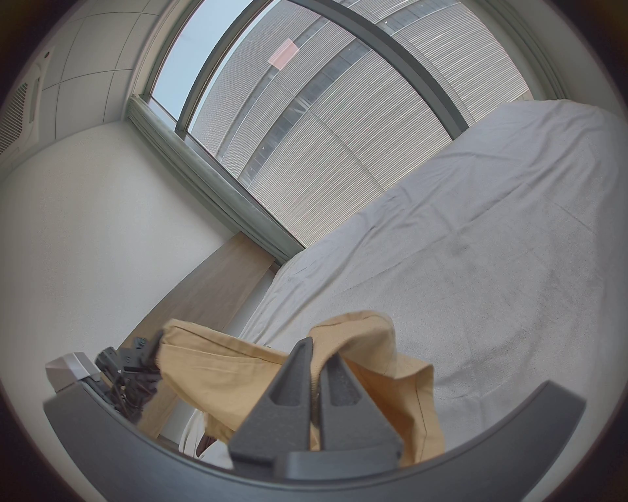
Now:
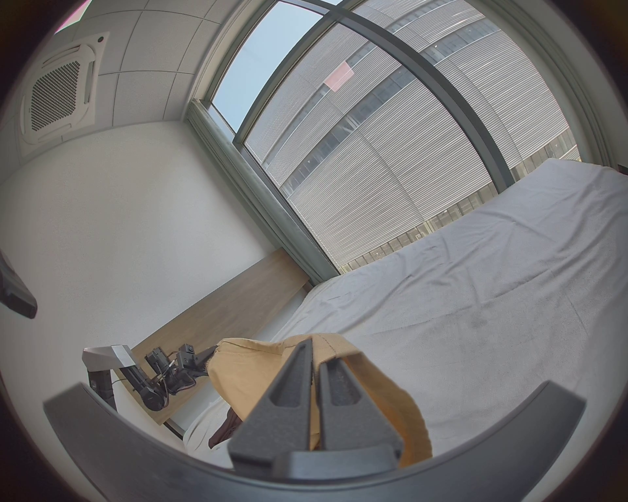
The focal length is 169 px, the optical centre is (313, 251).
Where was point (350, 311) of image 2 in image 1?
[317, 277]
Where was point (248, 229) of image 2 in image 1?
[202, 219]
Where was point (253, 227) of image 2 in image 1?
[208, 216]
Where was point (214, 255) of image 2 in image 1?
[169, 251]
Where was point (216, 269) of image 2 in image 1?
[173, 265]
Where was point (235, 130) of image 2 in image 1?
[176, 119]
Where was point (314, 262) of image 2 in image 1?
[278, 242]
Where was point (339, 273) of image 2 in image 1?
[305, 248]
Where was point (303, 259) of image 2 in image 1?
[265, 240]
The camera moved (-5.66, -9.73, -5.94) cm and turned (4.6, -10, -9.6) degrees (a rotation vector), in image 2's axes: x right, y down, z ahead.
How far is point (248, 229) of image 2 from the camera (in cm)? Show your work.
Match in image 1: (202, 219)
Lens distortion: too large to triangulate
Depth ≈ 146.9 cm
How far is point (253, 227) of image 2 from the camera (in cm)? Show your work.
Match in image 1: (208, 216)
Lens distortion: too large to triangulate
Depth ≈ 151.5 cm
